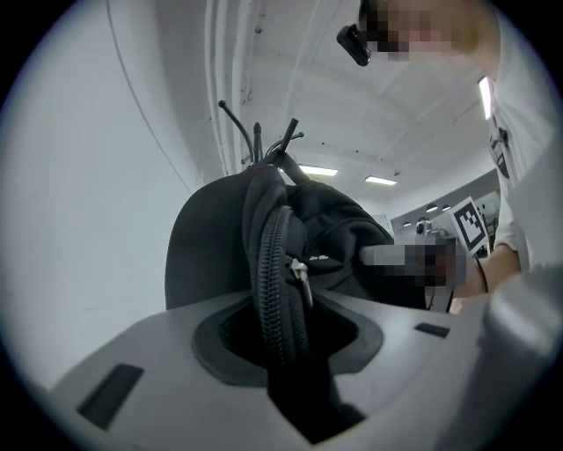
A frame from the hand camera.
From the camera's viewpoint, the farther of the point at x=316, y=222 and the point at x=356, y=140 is the point at x=356, y=140.
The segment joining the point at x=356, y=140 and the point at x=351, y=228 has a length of 3.68 metres.
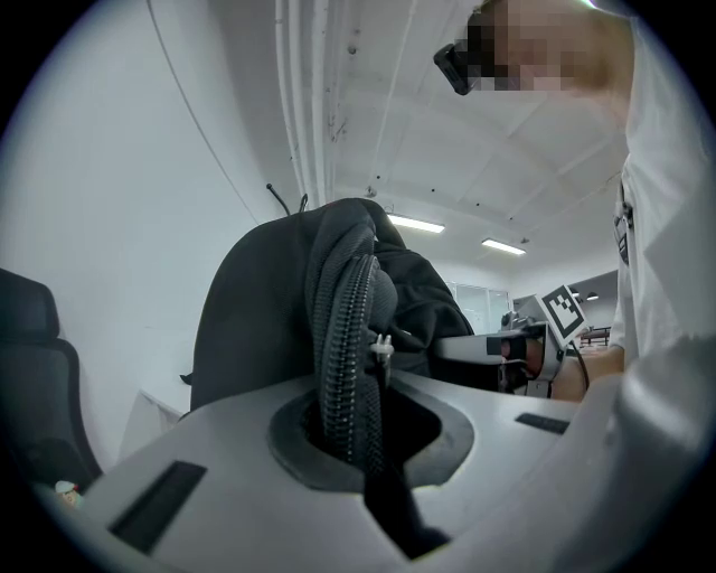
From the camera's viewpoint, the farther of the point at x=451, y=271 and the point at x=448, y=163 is the point at x=451, y=271.
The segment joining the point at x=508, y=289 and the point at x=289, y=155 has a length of 5.76 metres.
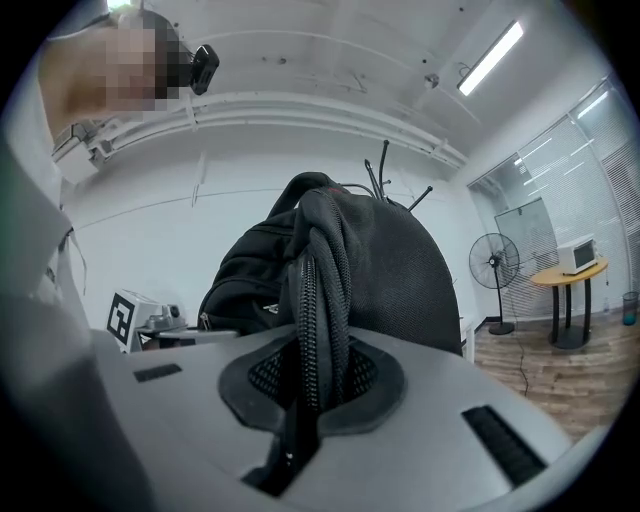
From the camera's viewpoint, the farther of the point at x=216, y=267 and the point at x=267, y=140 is the point at x=267, y=140.
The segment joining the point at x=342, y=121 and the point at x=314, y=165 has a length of 0.55 metres.
